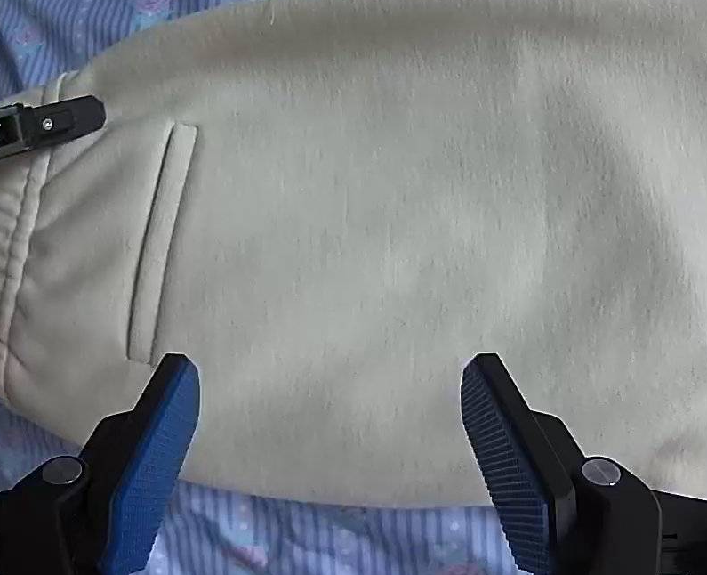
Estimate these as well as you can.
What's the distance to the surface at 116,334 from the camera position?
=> approximately 209 mm
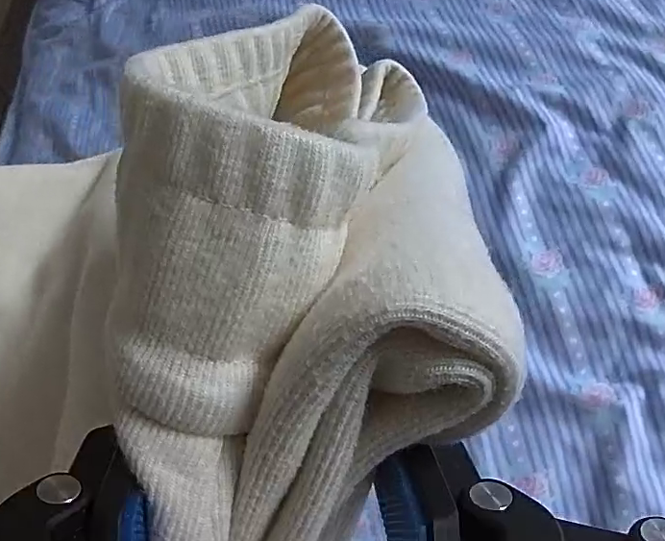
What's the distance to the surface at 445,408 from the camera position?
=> approximately 87 mm
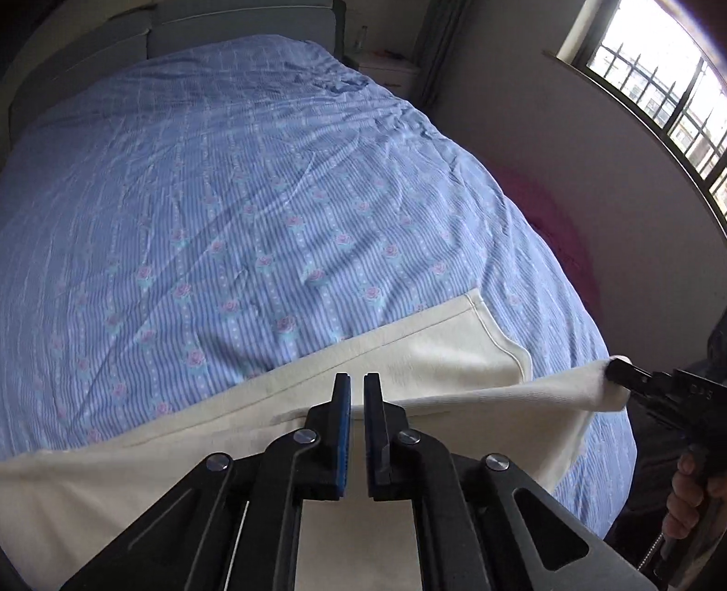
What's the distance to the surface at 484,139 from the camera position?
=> approximately 1299 mm
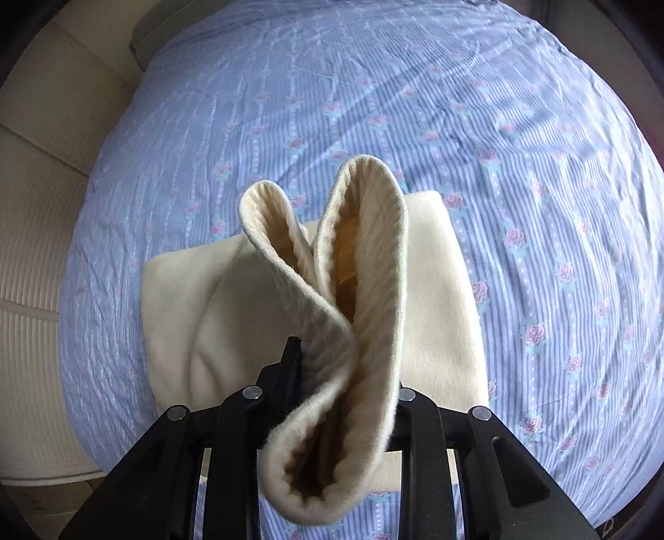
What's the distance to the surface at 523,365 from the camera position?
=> approximately 165 mm
